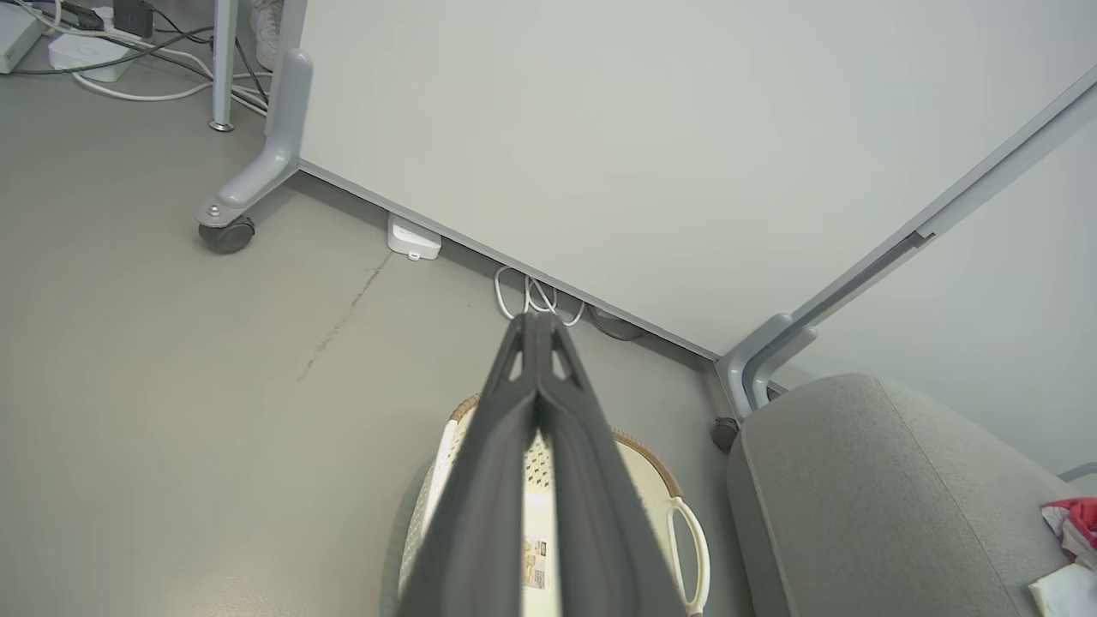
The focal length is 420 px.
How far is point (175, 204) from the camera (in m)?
0.60
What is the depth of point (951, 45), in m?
0.52
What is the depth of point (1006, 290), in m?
0.75
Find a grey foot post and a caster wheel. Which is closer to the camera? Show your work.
Grey foot post: pixel (276, 164), depth ≈ 64.0 cm
Caster wheel: pixel (226, 238), depth ≈ 56.6 cm
Compare the depths: 56.6 < 64.0
Answer: caster wheel
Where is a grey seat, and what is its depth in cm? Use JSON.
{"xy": [889, 524], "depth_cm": 44.9}
